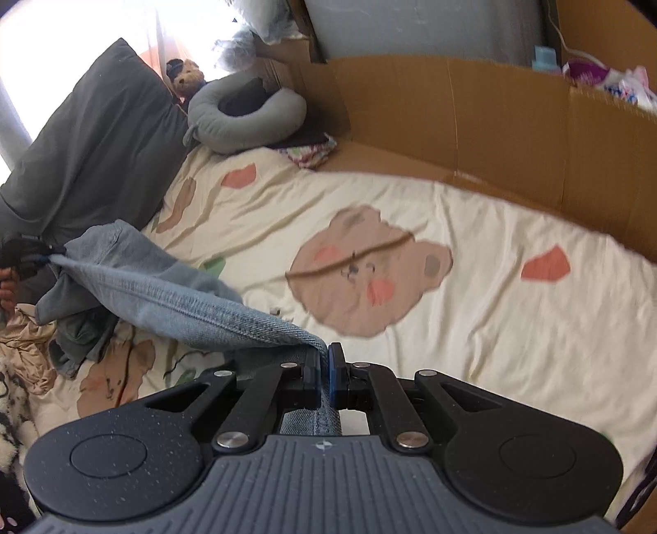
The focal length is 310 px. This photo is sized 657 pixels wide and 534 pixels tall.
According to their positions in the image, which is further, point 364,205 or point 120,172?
point 120,172

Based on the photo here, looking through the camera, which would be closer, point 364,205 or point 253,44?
point 364,205

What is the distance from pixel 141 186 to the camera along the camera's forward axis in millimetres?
637

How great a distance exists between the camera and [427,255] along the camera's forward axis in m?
0.389

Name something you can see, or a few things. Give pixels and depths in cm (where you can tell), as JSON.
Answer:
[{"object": "grey U-shaped cushion", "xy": [247, 119], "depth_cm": 60.2}, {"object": "window", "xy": [53, 45]}, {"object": "cream sheet", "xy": [473, 358], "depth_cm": 28.3}, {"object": "bed", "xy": [514, 329], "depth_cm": 28.7}, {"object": "small teddy bear", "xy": [187, 76], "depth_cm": 66.0}]

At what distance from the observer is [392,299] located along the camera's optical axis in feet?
1.192

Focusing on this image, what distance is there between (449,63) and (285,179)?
0.387 metres

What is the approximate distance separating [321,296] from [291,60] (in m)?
0.594

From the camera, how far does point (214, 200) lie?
1.949ft

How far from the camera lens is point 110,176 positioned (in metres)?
0.584

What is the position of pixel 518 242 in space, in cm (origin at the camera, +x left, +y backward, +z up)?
(-25.8, -35.9, 3.6)

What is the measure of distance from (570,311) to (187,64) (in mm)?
1005

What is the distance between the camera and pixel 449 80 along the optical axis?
411mm

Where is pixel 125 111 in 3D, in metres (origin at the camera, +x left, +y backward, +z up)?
(0.497, -0.560, 0.392)

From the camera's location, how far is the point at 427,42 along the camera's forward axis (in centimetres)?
41.7

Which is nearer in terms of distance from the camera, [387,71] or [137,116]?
[387,71]

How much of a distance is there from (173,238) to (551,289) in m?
0.647

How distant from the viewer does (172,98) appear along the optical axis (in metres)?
0.664
